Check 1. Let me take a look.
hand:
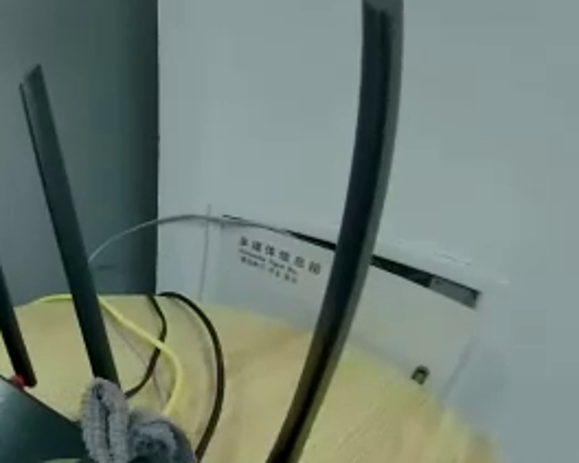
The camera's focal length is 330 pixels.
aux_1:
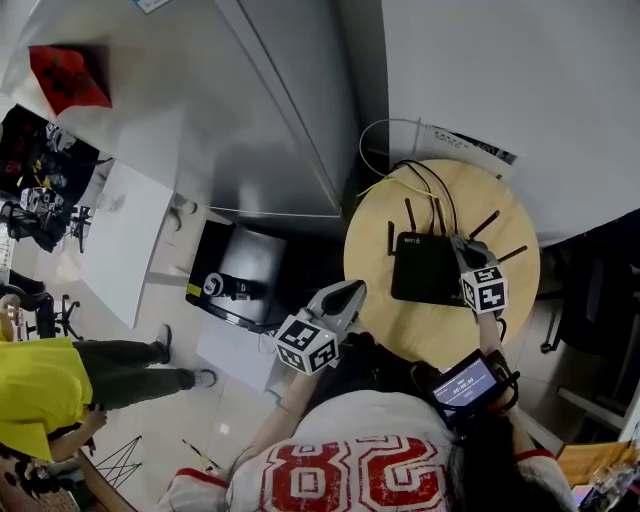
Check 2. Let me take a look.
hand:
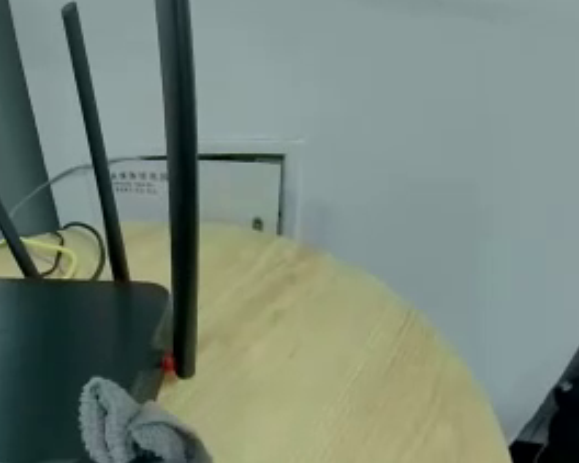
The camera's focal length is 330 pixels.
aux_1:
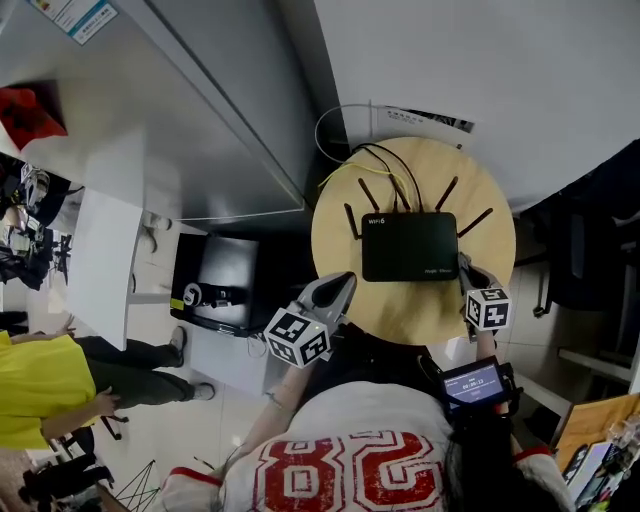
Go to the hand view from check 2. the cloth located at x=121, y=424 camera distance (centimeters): 8.4
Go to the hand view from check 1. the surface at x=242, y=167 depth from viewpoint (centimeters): 38.5
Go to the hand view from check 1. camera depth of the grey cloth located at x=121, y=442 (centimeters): 8.1
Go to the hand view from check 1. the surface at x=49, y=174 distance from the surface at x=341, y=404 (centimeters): 25.3
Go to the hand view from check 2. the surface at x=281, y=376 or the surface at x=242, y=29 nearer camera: surface at x=281, y=376
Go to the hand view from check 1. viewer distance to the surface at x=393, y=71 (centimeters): 8.1
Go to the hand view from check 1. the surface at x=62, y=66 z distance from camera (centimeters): 37.9
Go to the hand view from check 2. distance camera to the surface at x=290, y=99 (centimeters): 39.4
